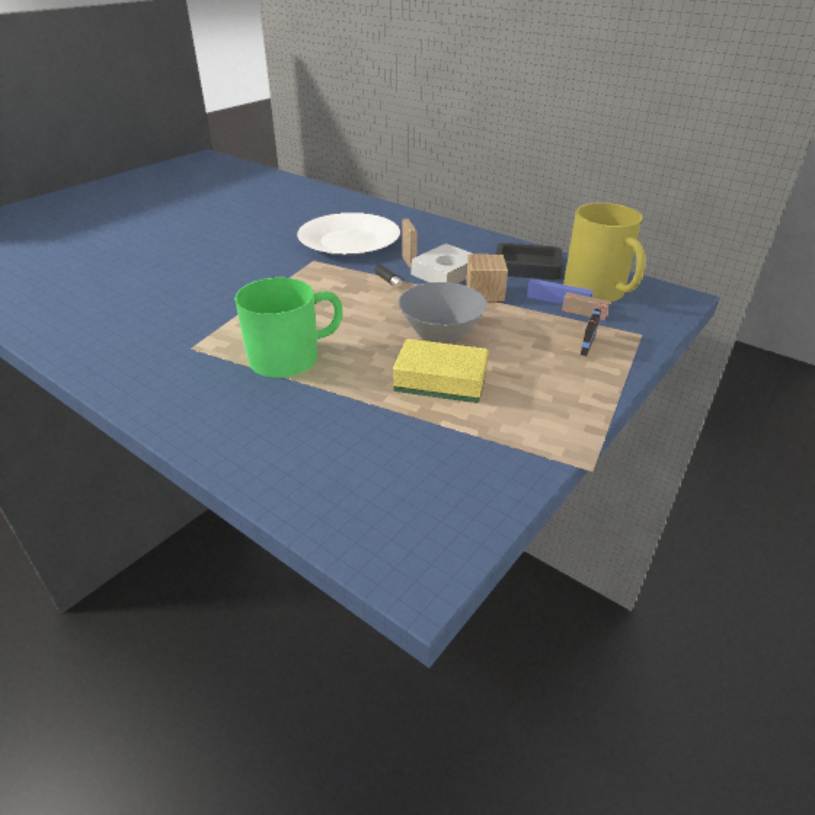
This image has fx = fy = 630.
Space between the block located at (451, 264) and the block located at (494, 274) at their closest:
13 mm
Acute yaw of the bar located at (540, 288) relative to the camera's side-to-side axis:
24 deg
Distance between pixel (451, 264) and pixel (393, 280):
94 mm
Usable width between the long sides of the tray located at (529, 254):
52 mm
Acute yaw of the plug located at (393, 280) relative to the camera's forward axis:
34 deg
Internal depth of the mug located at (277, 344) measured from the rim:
74 mm
